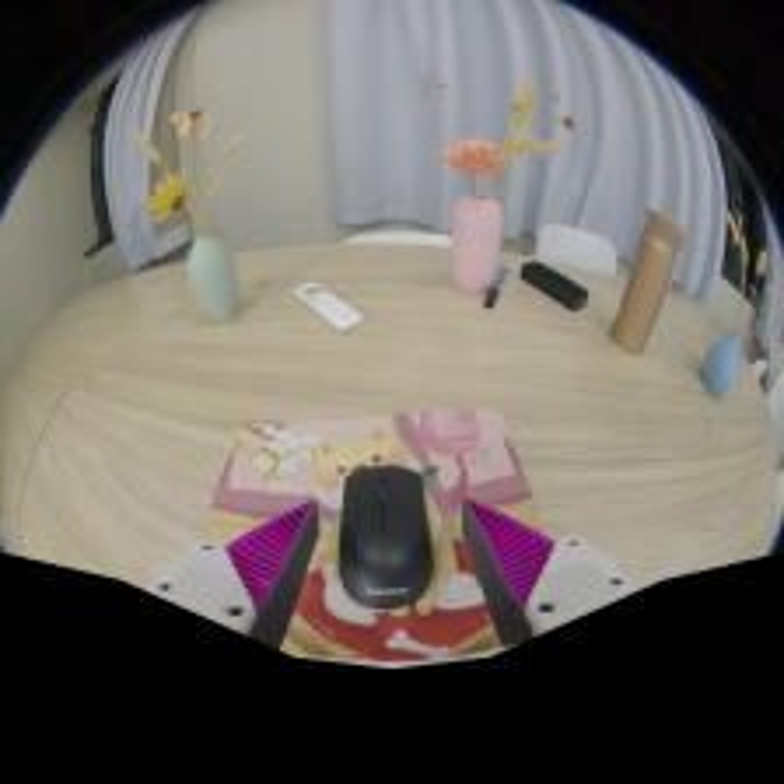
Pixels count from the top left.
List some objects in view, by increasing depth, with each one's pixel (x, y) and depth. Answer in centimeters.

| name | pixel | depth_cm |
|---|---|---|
| black computer mouse | [386, 561] | 15.4 |
| orange flower | [467, 155] | 26.4 |
| light green vase | [211, 267] | 32.8 |
| pink vase | [477, 222] | 34.8 |
| white remote control | [334, 309] | 39.6 |
| white chair | [558, 243] | 81.8 |

